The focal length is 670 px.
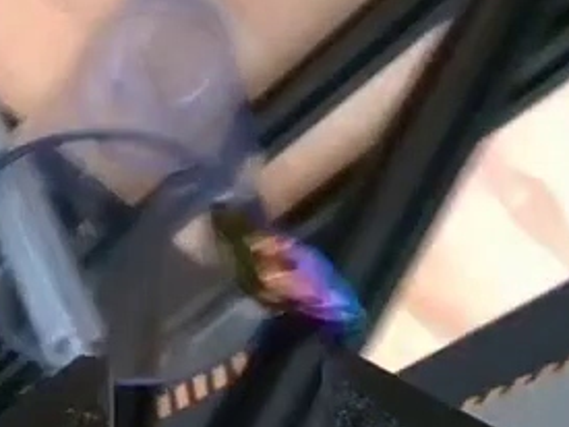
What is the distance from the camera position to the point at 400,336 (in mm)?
406

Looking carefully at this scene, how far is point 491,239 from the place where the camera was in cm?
36.5

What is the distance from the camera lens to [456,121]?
0.655 ft

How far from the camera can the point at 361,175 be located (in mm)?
198

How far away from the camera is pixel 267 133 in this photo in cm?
30.3

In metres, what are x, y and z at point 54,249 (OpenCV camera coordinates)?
(-0.095, 0.015, 0.265)

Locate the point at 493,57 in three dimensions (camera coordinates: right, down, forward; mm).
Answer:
(58, -44, 209)

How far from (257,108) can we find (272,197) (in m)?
0.05

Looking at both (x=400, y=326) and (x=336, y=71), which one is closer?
(x=336, y=71)

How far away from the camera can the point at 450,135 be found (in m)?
0.20

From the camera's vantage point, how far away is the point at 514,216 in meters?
0.36

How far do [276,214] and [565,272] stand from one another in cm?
15.8

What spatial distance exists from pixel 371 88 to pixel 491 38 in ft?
0.32

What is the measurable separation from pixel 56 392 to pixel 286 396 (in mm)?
82

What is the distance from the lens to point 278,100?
0.30 meters

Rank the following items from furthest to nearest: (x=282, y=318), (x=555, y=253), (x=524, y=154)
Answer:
1. (x=555, y=253)
2. (x=524, y=154)
3. (x=282, y=318)

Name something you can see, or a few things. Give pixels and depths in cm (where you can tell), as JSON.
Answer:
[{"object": "clear glass", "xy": [106, 253]}, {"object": "spoon handle", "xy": [303, 285], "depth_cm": 15.8}]

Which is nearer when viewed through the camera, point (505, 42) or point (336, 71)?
point (505, 42)
